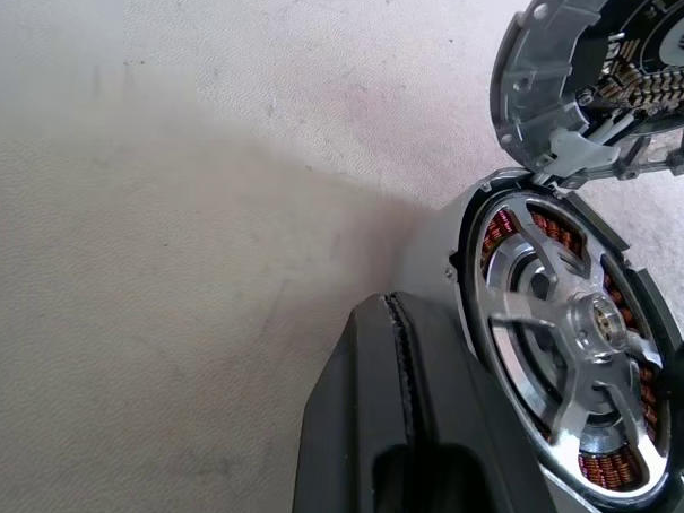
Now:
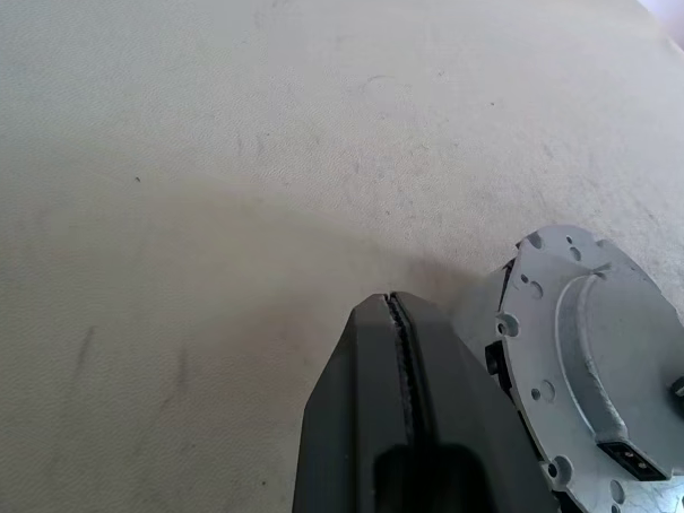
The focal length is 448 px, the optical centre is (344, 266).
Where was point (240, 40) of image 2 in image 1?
out of view
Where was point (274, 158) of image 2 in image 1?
[208, 110]
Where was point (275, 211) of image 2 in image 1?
[210, 171]
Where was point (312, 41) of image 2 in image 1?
out of view
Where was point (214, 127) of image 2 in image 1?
[133, 73]
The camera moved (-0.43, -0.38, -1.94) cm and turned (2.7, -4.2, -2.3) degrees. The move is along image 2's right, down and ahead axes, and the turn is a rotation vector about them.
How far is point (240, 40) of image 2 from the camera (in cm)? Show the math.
Same point in image 1: out of view, so can't triangulate
Depth ≈ 18.0 cm
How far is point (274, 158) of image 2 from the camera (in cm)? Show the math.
Same point in image 1: (208, 110)
Lens distortion: small
With the camera's turn undone = (208, 110) rotated by (-2.7, 4.2, 2.3) degrees = (251, 131)
Disparity in y = 131 - 158 = -27 px
Pixels from centre = 131 - 266 = -135 px
Depth = (focal length * move down - pixels from centre * move ahead) / disparity = (448 * (-0.38) - (-135) * (-1.94)) / (-27) = (-170.24 - 261.9) / (-27) = -432.14 / (-27) = 16.0 cm
